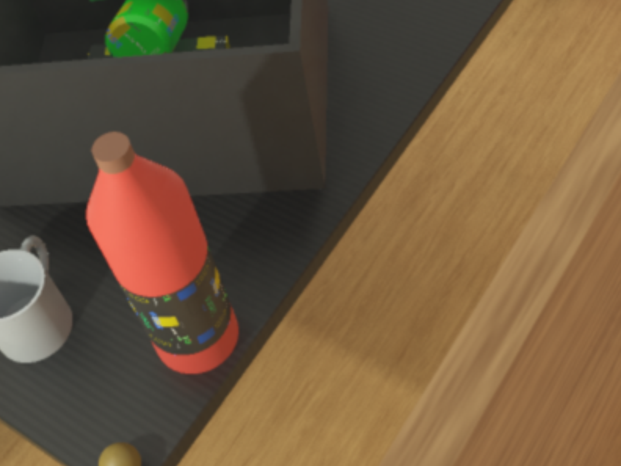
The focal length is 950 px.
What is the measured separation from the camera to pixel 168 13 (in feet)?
3.648

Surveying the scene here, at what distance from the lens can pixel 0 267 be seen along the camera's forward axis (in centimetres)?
98.6

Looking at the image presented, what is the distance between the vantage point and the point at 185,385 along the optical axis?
0.961 metres

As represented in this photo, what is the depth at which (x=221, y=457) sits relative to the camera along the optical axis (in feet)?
5.730

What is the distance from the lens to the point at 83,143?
1021 mm

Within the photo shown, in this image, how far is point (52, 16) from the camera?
1255mm

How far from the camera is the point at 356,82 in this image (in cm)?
116.4

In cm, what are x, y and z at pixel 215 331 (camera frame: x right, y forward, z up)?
(-9.3, 92.6, -9.6)

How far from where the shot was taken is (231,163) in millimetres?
1045

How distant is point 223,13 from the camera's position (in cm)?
124.5
